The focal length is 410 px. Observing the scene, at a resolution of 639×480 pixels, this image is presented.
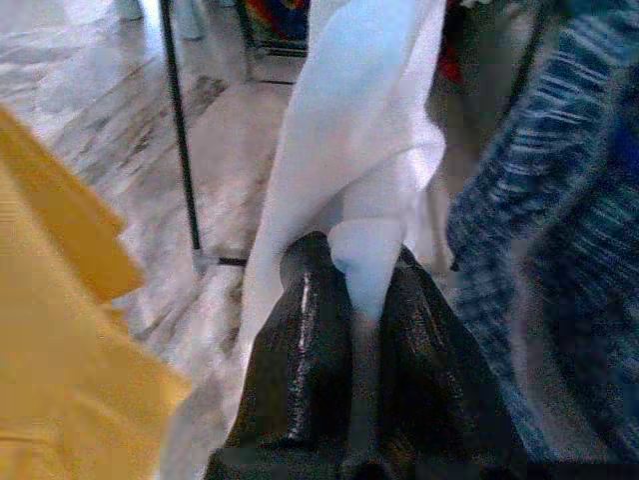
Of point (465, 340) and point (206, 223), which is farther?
point (206, 223)

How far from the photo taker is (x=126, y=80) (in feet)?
3.56

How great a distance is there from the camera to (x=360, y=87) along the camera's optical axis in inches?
2.87

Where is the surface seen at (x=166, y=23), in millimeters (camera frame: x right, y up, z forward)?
(-232, 322, 614)

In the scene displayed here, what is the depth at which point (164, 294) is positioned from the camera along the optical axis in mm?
789

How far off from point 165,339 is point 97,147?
0.52 meters

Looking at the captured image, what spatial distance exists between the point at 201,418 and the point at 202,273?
0.886 feet

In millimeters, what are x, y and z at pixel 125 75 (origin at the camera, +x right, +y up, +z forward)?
(-523, 432, 1093)

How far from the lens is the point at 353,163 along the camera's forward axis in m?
0.08

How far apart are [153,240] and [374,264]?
856 millimetres

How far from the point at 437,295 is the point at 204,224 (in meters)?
0.85

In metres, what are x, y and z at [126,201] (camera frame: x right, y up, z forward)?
(-0.425, 0.074, 0.894)

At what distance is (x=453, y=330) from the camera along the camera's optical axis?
6.1 cm

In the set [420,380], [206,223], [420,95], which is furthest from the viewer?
[206,223]

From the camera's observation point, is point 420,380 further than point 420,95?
No

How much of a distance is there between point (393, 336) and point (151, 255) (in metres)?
0.85

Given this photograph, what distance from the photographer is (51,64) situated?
110.4 centimetres

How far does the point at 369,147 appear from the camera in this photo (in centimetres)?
7.9

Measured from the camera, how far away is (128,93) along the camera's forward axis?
105.8 centimetres

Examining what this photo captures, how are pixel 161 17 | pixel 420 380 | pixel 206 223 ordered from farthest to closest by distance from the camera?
pixel 206 223 → pixel 161 17 → pixel 420 380

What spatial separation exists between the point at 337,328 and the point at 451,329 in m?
0.02

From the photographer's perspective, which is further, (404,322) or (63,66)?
(63,66)

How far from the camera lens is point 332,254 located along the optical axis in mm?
73
